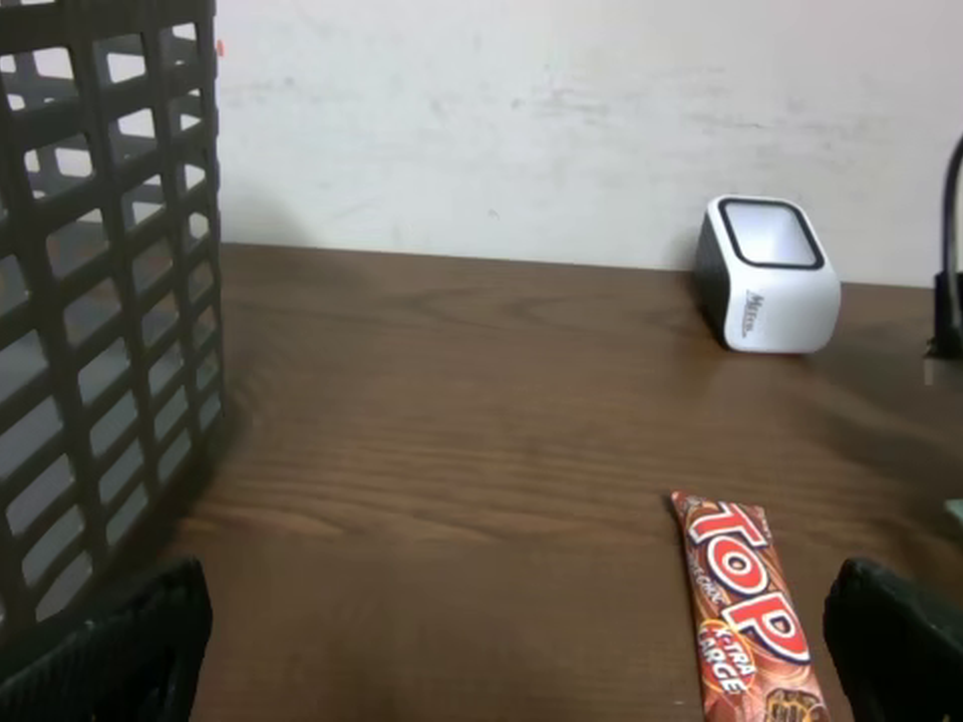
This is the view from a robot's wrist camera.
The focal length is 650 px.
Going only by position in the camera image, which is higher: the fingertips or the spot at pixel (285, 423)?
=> the spot at pixel (285, 423)
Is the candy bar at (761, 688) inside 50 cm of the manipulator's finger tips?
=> yep
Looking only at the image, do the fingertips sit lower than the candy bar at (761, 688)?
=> nope
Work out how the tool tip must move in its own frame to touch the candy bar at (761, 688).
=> 9.6 cm to the right, 15.1 cm down, 9.9 cm forward
